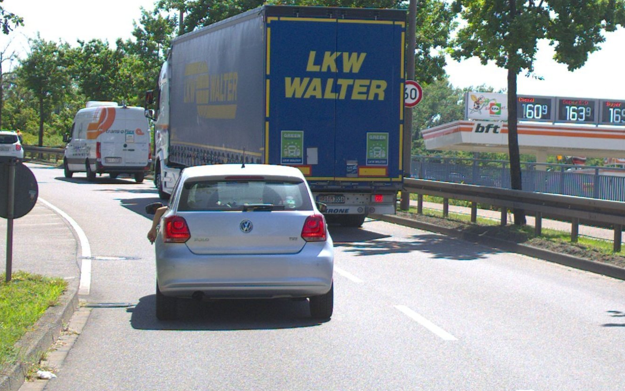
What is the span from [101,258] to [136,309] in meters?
6.73

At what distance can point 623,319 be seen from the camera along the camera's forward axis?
1533cm

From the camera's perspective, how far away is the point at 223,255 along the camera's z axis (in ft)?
46.9

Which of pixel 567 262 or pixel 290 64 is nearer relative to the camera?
pixel 567 262

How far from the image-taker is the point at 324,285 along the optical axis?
565 inches

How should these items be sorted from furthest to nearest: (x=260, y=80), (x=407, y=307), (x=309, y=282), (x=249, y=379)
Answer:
(x=260, y=80)
(x=407, y=307)
(x=309, y=282)
(x=249, y=379)

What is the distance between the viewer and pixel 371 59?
92.8ft

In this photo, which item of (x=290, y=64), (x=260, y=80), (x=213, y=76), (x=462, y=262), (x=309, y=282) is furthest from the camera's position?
(x=213, y=76)

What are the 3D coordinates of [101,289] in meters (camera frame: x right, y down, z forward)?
(-2.42, 1.06, 18.48)

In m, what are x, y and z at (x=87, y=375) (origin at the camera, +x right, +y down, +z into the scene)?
(-1.57, 1.25, 11.27)

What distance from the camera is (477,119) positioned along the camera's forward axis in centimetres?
5991

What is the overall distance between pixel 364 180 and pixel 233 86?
5905 mm

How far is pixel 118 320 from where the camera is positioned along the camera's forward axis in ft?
49.7

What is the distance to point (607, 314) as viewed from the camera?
624 inches

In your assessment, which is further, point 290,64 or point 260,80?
point 260,80

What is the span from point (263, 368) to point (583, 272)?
9.90 metres

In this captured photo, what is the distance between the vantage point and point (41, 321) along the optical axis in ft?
43.4

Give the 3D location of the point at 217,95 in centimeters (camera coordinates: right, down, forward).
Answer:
(-210, -221, 3561)

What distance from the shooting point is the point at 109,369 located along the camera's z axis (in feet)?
38.3

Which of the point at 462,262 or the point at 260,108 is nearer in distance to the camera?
the point at 462,262

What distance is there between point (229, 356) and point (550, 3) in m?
18.3

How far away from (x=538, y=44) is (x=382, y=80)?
9.29 ft

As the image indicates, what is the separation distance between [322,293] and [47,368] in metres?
3.81
